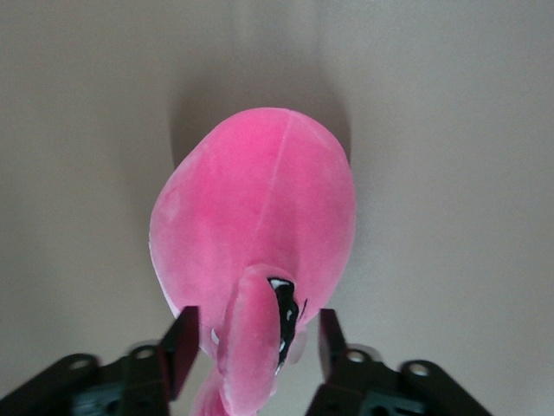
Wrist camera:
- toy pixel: (251, 217)
